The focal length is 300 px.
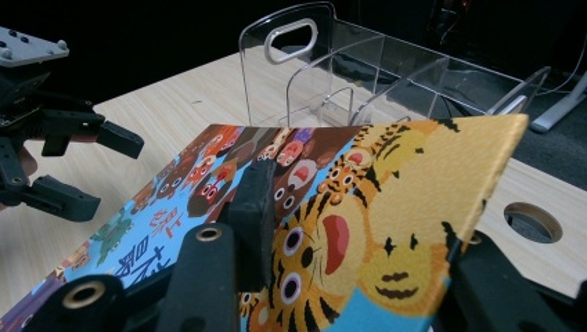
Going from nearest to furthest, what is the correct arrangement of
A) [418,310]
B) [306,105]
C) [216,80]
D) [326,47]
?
[418,310]
[326,47]
[306,105]
[216,80]

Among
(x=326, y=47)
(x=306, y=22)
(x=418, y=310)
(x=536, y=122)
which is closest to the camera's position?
(x=418, y=310)

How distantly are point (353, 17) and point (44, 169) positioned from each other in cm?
167.3

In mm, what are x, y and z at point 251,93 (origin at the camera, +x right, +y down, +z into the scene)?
(-50, -87, 361)

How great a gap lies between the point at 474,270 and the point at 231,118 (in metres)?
0.415

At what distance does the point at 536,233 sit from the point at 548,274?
0.069 metres

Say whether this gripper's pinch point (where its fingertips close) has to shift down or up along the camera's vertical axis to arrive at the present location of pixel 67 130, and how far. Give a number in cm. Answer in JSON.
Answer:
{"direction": "up", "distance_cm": 3.7}

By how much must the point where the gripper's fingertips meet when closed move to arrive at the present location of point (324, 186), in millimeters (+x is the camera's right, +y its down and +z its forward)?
(3, 1, 0)

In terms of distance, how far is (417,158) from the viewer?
84 millimetres

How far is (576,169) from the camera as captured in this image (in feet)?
3.823

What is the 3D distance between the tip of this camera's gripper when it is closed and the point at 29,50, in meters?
0.233

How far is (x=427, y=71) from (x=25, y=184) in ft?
1.148

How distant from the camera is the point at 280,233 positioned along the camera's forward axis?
4.43 inches

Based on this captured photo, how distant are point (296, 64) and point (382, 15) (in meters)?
1.406

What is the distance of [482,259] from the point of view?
63 mm

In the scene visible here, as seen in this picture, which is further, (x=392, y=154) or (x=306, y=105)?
(x=306, y=105)

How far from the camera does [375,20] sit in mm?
1580

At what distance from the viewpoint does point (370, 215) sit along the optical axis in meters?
0.084

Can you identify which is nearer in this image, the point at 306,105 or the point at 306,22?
the point at 306,22

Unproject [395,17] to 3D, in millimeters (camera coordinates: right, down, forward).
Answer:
(510, -743, 1495)

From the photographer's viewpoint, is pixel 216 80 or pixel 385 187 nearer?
pixel 385 187

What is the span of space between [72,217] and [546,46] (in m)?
1.748

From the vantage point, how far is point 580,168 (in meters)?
1.169

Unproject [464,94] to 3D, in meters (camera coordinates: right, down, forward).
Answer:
(0.166, -0.069, 0.291)

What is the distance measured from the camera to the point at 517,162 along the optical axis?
358 mm

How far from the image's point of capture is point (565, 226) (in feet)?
0.964

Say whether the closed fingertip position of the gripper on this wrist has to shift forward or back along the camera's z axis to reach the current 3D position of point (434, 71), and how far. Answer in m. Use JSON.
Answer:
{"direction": "forward", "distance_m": 0.191}
